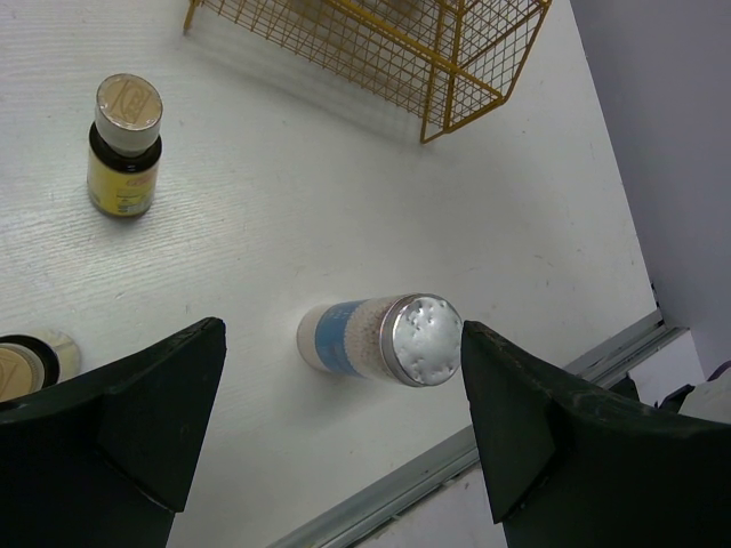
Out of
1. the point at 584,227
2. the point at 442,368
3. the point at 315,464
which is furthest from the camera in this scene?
the point at 584,227

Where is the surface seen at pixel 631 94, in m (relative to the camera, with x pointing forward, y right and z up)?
(0.677, 0.419, 0.281)

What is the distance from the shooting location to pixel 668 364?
0.67 meters

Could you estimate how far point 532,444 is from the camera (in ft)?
0.29

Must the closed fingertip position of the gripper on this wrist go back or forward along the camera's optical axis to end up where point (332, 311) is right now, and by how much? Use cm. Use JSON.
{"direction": "forward", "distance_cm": 20.5}

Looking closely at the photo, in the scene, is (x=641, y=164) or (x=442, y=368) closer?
(x=442, y=368)

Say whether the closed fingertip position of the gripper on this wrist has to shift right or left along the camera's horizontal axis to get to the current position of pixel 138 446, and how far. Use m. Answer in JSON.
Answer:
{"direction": "left", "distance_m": 0.040}

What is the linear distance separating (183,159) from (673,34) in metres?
0.68

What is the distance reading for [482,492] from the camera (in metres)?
0.46

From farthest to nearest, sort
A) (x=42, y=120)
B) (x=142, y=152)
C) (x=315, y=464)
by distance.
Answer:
1. (x=315, y=464)
2. (x=42, y=120)
3. (x=142, y=152)

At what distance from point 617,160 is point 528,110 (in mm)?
240

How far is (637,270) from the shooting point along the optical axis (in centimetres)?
66.9

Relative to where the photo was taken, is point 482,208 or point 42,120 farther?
point 482,208

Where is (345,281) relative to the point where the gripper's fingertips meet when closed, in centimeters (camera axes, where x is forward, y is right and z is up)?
(27.3, -0.5, 1.4)

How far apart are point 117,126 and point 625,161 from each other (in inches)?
29.36

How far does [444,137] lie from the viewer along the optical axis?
50.6cm

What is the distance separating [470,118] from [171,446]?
1.380ft

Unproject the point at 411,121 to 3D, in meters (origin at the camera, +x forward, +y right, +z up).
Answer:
(0.484, 0.059, 0.169)

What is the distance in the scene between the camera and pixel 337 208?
1.401 feet

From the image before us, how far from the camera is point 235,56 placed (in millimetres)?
394

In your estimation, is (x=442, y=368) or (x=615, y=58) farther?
(x=615, y=58)

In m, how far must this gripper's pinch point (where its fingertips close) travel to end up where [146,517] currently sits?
0.08

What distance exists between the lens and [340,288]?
41.9 cm

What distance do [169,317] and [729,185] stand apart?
72.7cm

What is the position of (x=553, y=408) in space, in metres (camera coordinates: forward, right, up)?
(0.079, 0.035, -0.023)

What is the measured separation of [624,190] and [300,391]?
1.916 feet

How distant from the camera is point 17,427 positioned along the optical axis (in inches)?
2.33
